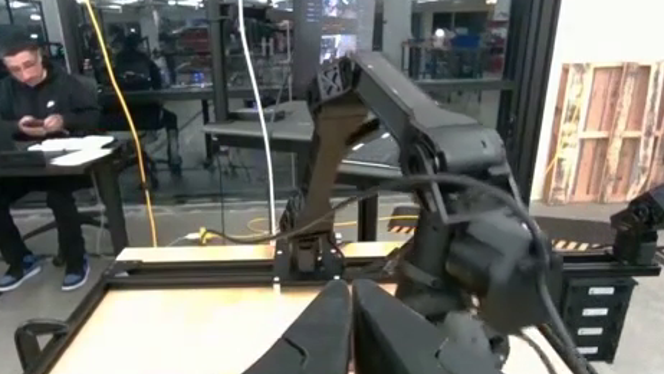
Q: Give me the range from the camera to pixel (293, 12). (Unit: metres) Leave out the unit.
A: 1.31
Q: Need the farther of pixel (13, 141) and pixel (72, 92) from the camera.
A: pixel (72, 92)
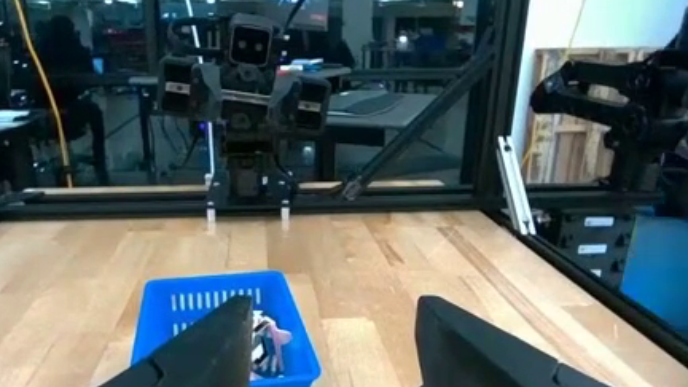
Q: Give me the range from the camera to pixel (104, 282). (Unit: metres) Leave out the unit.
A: 0.53
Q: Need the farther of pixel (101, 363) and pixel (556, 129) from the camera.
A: pixel (556, 129)
